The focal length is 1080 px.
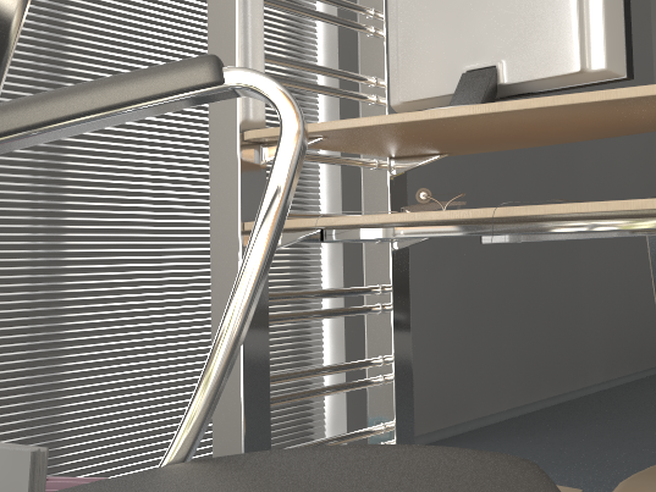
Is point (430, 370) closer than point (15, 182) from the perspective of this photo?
No

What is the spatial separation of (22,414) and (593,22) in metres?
1.69

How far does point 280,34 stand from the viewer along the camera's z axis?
348cm

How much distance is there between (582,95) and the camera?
151cm

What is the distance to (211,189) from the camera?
6.39 feet

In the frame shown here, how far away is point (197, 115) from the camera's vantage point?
10.4ft

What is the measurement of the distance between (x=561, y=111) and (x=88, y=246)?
1.58 meters

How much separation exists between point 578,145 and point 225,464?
4.77 m

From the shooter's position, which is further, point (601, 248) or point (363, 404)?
point (601, 248)

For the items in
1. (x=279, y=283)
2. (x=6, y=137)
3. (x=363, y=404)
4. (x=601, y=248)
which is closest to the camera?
(x=6, y=137)

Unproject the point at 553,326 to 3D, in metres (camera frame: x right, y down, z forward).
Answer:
(1.03, 0.37, 4.88)

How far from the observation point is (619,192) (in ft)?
18.3

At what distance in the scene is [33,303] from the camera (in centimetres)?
271

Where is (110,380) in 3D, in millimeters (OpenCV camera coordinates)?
(-554, 342, 2893)

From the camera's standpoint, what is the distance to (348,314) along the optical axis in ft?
7.23

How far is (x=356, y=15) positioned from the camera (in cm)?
370

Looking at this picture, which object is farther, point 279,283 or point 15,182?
point 279,283

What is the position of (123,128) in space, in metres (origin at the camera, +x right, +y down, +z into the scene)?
(-0.54, -0.31, 2.94)

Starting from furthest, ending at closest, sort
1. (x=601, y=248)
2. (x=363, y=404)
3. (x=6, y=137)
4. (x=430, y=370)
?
(x=601, y=248)
(x=430, y=370)
(x=363, y=404)
(x=6, y=137)

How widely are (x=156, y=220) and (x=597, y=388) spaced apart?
288 cm

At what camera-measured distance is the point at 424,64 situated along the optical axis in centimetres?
193

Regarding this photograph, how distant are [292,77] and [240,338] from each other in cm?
291

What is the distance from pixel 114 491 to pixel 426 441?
3.41 m
